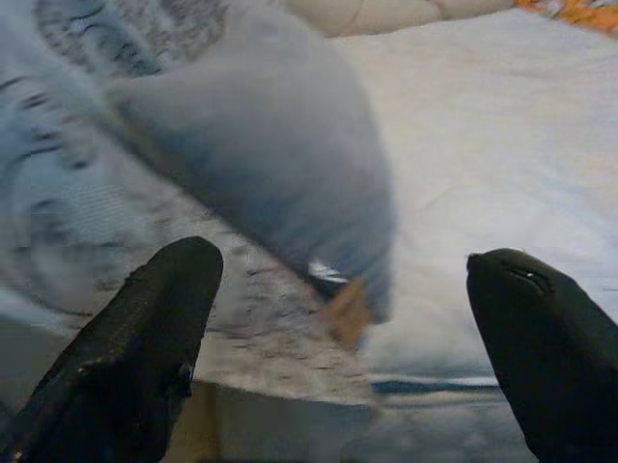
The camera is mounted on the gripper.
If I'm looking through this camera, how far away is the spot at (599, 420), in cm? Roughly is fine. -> I'd estimate 6 cm.
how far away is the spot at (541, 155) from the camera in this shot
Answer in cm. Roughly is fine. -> 57 cm, roughly.
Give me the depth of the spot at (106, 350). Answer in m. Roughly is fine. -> I'd say 0.06 m.
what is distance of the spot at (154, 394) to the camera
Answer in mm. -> About 68 mm.
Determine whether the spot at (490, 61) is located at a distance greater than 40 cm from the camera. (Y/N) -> Y
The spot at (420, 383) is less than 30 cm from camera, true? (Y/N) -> N
